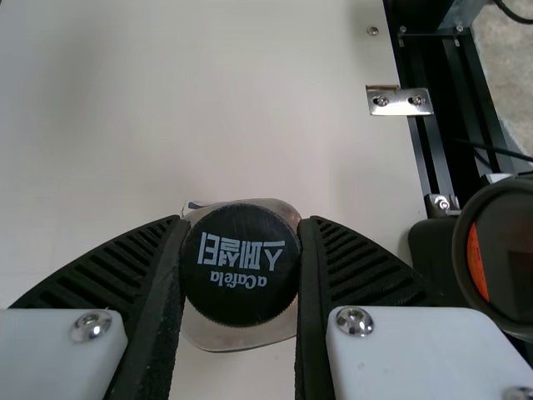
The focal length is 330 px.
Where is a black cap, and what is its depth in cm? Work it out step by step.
Location: (241, 250)
Edges: (240, 203), (240, 326)
Size in the image = 326 - 203 = 123 px
Physical size ~ 3.9 cm
Depth = focal length * physical size / size in the image = 330 * 3.9 / 123 = 10.5 cm
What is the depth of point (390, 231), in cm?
30.4
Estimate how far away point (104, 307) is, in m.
0.080
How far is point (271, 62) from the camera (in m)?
0.359
